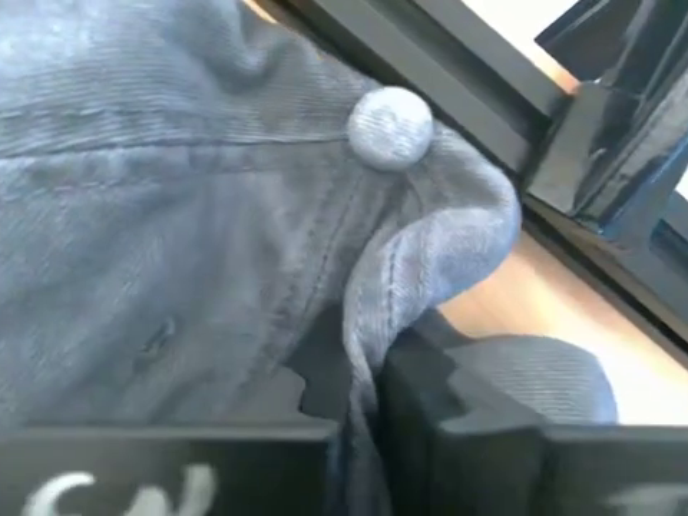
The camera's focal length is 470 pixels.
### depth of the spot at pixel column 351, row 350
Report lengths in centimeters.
Looks like 8.1 cm.

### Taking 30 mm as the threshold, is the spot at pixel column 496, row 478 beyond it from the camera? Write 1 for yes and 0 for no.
1

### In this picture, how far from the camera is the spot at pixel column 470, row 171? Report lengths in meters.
Roughly 0.105 m from the viewpoint.

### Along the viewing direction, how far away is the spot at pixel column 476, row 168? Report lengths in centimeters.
That's 10.5 cm.

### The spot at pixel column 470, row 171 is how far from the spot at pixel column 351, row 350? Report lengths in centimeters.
The distance is about 5.0 cm.

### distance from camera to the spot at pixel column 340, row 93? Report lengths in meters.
0.112 m.

